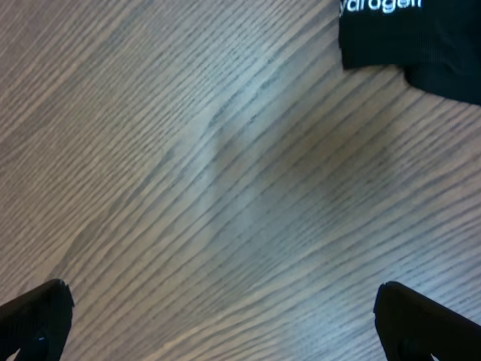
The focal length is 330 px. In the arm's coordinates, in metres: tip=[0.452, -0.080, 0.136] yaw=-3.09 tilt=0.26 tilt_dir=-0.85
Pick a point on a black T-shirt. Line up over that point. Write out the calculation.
Black T-shirt: at (435, 40)
Where the gripper would land: (256, 184)
Gap right in the picture: about 0.098 m
Gap up in the picture: about 0.090 m
Picture right, in the arm's axes = (cos(yaw), sin(yaw)) = (cos(-3.09), sin(-3.09)) = (-0.999, -0.052)
Picture up, in the arm's axes = (-sin(yaw), cos(yaw)) = (0.052, -0.999)
Move = gap right * picture right + gap up * picture up = 0.098 * (-0.999, -0.052) + 0.090 * (0.052, -0.999) = (-0.093, -0.095) m
Target = tip + move = (0.452, -0.080) + (-0.093, -0.095) = (0.359, -0.175) m
Length of the move = sqrt((-0.093)^2 + (-0.095)^2) = 0.133 m
Lined up already (within 0.02 m)? 0.133 >= 0.02, so no
